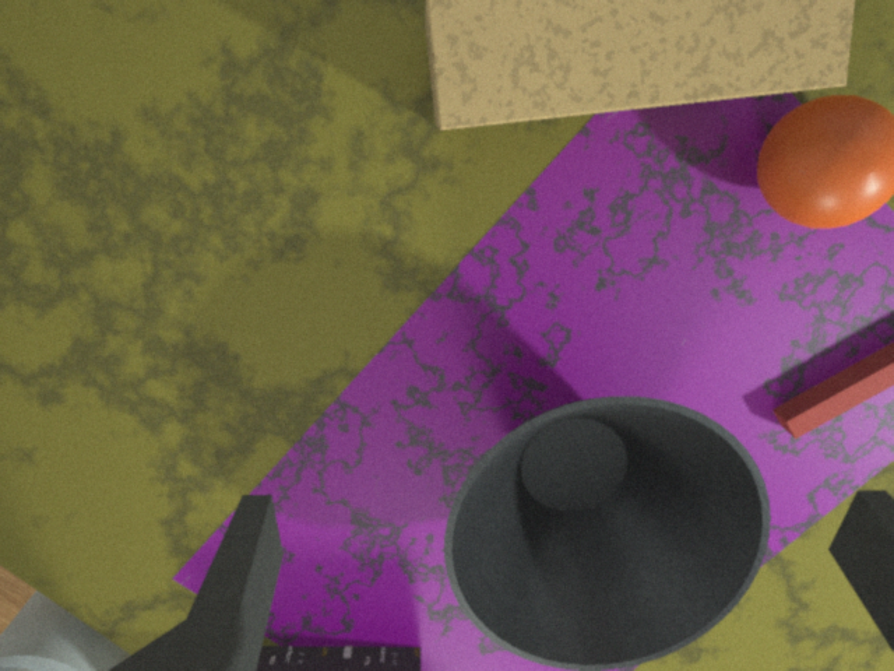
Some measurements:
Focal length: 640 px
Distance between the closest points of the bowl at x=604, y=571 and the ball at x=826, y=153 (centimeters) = 9.6 cm
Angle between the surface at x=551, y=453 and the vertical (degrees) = 90 degrees
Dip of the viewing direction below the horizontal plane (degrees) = 70 degrees
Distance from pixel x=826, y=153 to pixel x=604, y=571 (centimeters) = 22.7 cm
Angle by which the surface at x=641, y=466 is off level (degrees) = 56 degrees
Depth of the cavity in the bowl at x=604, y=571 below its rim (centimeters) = 6.8 cm
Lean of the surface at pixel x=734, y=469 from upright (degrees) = 27 degrees
